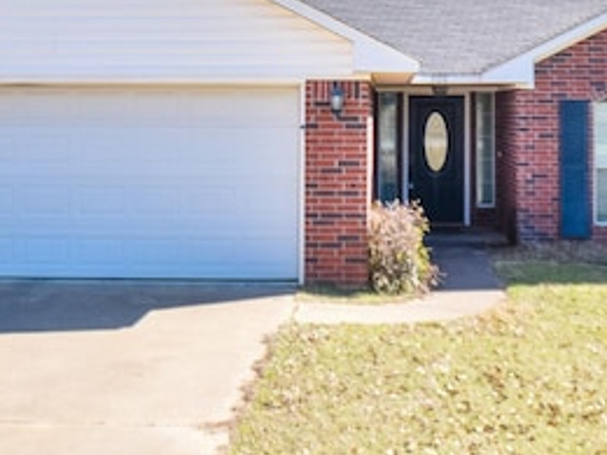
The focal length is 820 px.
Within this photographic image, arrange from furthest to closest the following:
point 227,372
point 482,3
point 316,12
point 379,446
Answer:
point 482,3 → point 316,12 → point 227,372 → point 379,446

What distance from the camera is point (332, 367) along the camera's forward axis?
6.58 m

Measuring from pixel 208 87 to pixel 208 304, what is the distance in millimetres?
2475

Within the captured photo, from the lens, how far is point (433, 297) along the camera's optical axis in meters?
9.16

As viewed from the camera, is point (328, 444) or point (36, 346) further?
point (36, 346)

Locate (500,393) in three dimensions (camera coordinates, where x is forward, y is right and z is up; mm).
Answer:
(5971, 1422, -1162)

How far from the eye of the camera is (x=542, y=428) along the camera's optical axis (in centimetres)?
532

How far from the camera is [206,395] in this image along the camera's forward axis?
601cm

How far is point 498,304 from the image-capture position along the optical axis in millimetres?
8687

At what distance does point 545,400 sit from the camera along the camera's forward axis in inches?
229

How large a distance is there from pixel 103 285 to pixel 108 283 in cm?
11

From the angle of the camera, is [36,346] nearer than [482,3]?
Yes

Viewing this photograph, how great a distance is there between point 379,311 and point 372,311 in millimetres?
72

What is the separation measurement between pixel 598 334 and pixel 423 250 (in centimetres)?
272

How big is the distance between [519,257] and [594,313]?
306 centimetres

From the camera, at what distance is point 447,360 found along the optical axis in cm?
676

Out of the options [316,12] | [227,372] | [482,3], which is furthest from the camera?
[482,3]

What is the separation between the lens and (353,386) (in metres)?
6.13

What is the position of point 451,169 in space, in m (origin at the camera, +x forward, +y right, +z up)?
(14.37, 2.65, 1.06)

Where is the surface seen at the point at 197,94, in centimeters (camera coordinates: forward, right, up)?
(940, -122, 156)

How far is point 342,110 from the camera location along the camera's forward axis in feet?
30.0

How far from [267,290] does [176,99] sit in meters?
2.43

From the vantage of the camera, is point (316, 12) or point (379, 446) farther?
point (316, 12)
